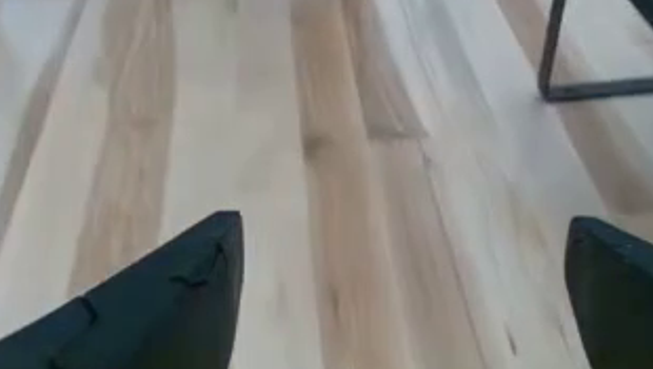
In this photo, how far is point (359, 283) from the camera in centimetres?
37.6

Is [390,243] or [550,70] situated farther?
[550,70]

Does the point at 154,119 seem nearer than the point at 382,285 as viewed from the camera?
No

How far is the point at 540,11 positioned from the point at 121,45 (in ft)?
1.134

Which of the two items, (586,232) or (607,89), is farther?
(607,89)

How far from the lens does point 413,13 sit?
566 mm

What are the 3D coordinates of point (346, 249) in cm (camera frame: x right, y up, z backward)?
(1.2, -3.6, -39.2)

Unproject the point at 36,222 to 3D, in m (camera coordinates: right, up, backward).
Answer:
(-0.172, -0.022, -0.415)

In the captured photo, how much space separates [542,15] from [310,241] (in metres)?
0.300

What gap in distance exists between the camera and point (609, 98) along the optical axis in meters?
0.478

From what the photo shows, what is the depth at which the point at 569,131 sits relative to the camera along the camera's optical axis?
454 millimetres

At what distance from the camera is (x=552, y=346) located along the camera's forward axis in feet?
1.131

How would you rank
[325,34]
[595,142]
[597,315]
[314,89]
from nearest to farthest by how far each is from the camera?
[597,315], [595,142], [314,89], [325,34]

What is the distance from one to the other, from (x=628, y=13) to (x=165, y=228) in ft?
1.340

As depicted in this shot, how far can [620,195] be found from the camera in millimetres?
413

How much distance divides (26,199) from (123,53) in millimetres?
157

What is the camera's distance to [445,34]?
54.1 cm

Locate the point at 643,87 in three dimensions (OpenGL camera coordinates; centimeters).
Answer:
(22.8, 7.0, -48.2)

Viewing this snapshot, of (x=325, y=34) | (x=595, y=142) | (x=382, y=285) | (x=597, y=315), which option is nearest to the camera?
(x=597, y=315)

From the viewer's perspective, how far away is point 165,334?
0.075 m

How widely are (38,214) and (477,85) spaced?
30.5 centimetres

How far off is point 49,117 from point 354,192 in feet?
0.745

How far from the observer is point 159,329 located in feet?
0.238
